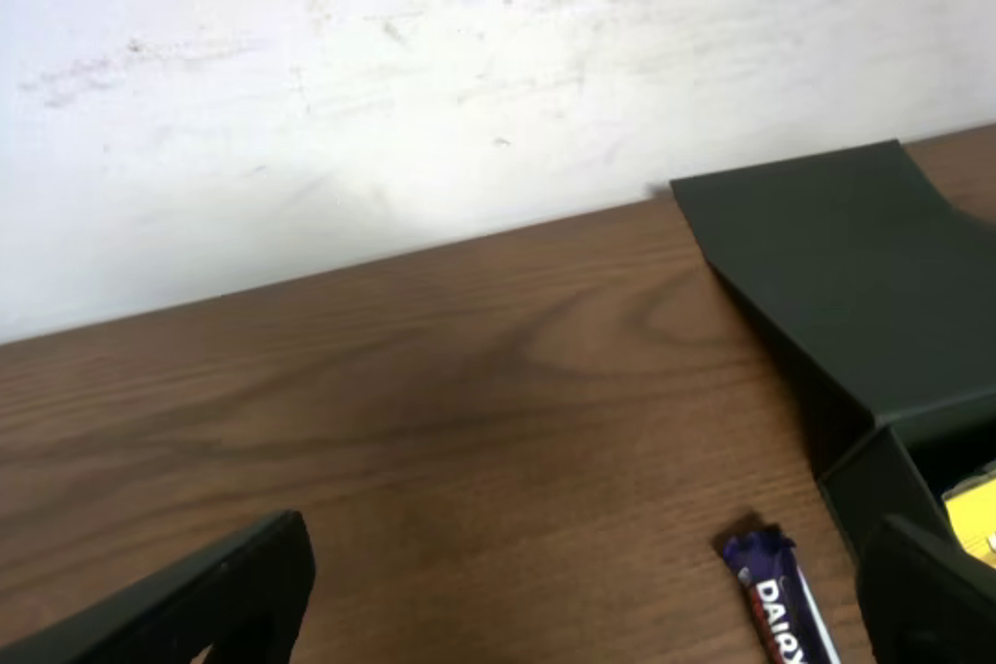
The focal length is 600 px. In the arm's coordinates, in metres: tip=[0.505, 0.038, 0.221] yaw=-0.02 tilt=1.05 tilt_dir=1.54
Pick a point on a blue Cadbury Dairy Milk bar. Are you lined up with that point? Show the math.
Blue Cadbury Dairy Milk bar: pixel (757, 552)
Where the gripper would land, going straight down: below the image
Error right in the image ≈ 0.094 m
Error up in the image ≈ 0.050 m
Image right, in the arm's axes = (cos(yaw), sin(yaw)) = (cos(-0.02), sin(-0.02)) = (1.000, -0.020)
Image up, in the arm's axes = (-sin(yaw), cos(yaw)) = (0.020, 1.000)
Move = error right · image right + error up · image up = 0.094 · (1.000, -0.020) + 0.050 · (0.020, 1.000) = (0.095, 0.048) m
Target = tip + move = (0.505, 0.038) + (0.095, 0.048) = (0.600, 0.086) m
Length of the move = √(0.095² + 0.048²) = 0.106 m
Lined up (within 0.02 m)? 0.106 ≥ 0.02, so no
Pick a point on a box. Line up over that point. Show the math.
Box: pixel (950, 340)
Where the gripper would land, going straight down: below the image
Error right in the image ≈ 0.200 m
Error up in the image ≈ 0.148 m
Image right, in the arm's axes = (cos(yaw), sin(yaw)) = (cos(-0.02), sin(-0.02)) = (1.000, -0.020)
Image up, in the arm's axes = (-sin(yaw), cos(yaw)) = (0.020, 1.000)
Move = error right · image right + error up · image up = 0.200 · (1.000, -0.020) + 0.148 · (0.020, 1.000) = (0.203, 0.144) m
Target = tip + move = (0.505, 0.038) + (0.203, 0.144) = (0.708, 0.182) m
Length of the move = √(0.203² + 0.144²) = 0.249 m
Lined up already (within 0.02 m)? 0.249 ≥ 0.02, so no
